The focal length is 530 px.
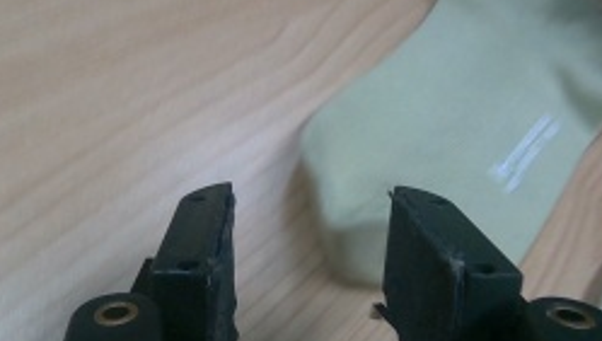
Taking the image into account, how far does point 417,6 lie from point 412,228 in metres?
0.156

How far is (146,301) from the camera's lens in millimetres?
72

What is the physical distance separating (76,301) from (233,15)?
0.388 feet

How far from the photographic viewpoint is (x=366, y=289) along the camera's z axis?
14.2 cm

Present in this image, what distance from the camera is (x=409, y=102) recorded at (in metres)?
0.189

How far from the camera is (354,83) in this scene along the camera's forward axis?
0.188 m

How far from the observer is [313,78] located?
7.29 inches

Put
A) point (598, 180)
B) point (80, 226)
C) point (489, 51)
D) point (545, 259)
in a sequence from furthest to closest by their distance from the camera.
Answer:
point (489, 51) > point (598, 180) > point (545, 259) > point (80, 226)

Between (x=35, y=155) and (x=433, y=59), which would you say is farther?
(x=433, y=59)

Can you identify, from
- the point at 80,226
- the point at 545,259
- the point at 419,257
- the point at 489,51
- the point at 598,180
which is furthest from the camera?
the point at 489,51

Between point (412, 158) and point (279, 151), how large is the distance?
0.044 m

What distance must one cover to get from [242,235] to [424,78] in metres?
0.097

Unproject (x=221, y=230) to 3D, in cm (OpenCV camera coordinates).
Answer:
(-1.3, 1.0, 8.6)

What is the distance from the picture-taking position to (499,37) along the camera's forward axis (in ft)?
0.737

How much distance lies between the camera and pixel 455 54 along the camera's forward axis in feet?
0.692

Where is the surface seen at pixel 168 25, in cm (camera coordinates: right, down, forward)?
(-4.7, -5.0, 18.4)

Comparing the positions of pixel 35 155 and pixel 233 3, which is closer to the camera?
pixel 35 155

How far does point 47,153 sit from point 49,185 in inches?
0.42

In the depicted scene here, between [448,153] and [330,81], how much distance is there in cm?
4.7

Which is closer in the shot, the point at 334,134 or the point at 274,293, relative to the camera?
the point at 274,293

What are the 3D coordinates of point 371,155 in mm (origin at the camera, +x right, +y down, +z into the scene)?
(22, -4, 170)

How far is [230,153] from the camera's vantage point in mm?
158

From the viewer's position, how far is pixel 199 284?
0.072 metres
